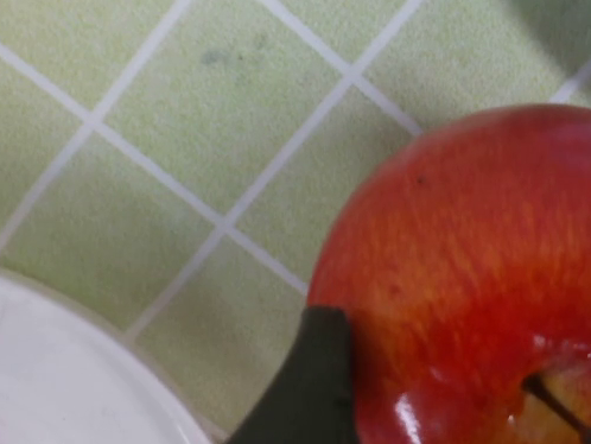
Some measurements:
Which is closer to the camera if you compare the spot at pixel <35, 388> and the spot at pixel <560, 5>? spot at pixel <560, 5>
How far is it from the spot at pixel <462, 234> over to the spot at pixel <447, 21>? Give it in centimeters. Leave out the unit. 7.6
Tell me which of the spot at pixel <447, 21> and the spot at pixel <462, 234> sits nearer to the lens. spot at pixel <462, 234>
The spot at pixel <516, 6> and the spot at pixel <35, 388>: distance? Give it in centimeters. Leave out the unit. 15.7
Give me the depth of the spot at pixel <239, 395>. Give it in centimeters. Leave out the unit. 19.5
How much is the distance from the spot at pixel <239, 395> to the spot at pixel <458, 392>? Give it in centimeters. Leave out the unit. 10.4
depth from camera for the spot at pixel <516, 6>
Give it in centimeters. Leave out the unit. 15.9
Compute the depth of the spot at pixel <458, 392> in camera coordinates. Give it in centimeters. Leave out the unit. 10.0
